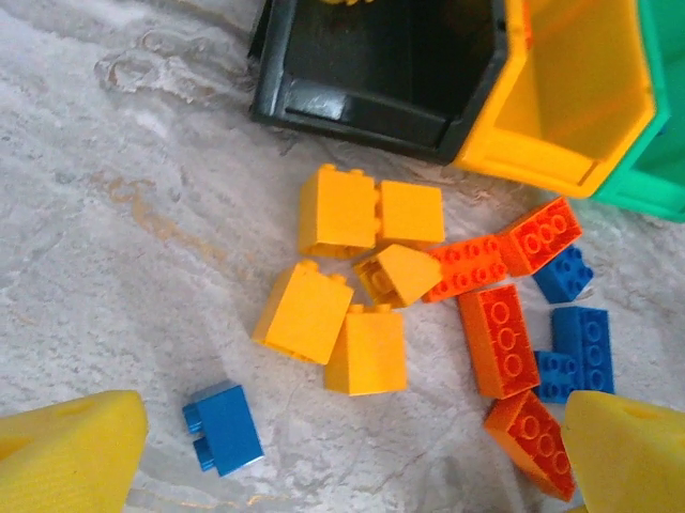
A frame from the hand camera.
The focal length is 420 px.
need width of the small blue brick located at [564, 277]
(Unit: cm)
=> 4 cm
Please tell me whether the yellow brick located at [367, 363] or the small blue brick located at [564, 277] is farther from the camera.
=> the small blue brick
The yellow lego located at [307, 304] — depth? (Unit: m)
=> 0.19 m
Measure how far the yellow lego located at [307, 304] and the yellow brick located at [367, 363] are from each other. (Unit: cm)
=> 4 cm
